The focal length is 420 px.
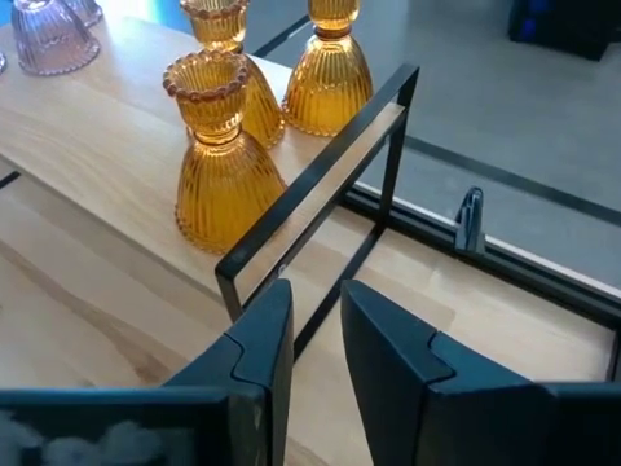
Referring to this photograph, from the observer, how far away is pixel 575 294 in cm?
36.6

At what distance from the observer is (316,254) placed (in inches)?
16.19

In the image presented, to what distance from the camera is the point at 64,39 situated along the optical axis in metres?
0.340

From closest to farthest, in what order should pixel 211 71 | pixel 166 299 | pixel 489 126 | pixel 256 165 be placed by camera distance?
pixel 211 71 → pixel 256 165 → pixel 166 299 → pixel 489 126

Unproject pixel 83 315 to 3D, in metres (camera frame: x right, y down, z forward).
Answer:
(-0.206, 0.074, 0.368)

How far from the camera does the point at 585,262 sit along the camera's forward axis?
56.34 inches

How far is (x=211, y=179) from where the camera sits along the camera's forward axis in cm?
21.1

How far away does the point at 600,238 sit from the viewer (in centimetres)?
149.1

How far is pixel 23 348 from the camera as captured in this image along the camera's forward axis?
0.347 m

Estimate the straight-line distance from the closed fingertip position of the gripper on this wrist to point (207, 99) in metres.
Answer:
0.110

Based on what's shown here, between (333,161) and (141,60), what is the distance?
23.3cm

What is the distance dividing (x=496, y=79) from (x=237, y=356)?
2.340 m

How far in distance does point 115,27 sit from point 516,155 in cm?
169.9

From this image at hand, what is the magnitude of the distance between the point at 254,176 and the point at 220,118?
0.039m

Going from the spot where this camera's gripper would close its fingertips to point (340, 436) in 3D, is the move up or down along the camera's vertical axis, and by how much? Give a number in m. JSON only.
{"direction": "down", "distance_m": 0.131}

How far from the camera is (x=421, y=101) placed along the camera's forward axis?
1984 mm

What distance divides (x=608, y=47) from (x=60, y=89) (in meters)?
2.708

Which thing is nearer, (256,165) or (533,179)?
(256,165)

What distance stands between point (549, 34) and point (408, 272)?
2.351 m

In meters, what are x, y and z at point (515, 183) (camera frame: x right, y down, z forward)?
(0.785, -0.192, 1.654)

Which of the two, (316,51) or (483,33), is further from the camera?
(483,33)

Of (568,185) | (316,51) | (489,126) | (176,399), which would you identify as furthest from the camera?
(489,126)

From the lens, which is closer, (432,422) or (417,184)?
(432,422)

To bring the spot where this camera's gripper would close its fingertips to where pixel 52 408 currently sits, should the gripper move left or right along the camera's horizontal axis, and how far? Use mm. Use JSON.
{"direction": "left", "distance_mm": 25}

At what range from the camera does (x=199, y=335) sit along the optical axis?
35.7 centimetres

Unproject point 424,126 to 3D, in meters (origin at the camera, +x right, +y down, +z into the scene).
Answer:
(0.499, -0.468, 1.870)

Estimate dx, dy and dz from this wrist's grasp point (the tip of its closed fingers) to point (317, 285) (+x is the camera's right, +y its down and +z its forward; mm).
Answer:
(2, 30, 280)
